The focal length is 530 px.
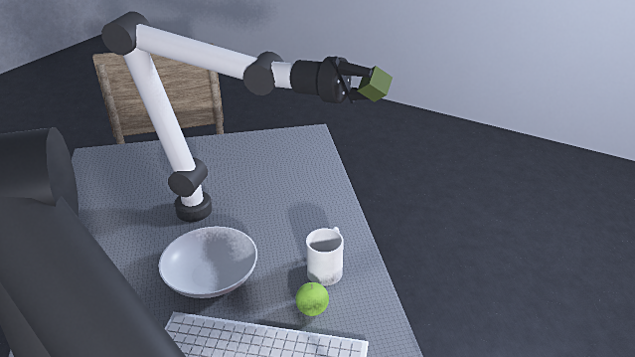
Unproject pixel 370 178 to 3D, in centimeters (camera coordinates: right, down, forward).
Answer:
(27.4, 0.1, 275.8)

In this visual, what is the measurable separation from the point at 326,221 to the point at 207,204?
0.270 meters

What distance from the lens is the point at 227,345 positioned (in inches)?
36.35

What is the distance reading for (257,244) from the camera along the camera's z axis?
3.777 ft

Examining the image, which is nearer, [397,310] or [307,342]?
[307,342]

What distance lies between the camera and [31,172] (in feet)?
1.452

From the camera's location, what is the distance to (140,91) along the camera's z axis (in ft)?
3.480

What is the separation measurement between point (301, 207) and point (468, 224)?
141.8 centimetres

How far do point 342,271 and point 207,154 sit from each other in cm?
56.3

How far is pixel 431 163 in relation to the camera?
286.7 centimetres

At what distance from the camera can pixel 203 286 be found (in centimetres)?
104.8

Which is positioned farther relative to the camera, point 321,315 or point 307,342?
point 321,315

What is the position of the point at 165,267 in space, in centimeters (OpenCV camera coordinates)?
(-29.5, 17.4, 105.3)

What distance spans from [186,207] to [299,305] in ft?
1.264

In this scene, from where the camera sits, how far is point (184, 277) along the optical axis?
1066mm

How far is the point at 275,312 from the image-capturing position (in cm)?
99.8
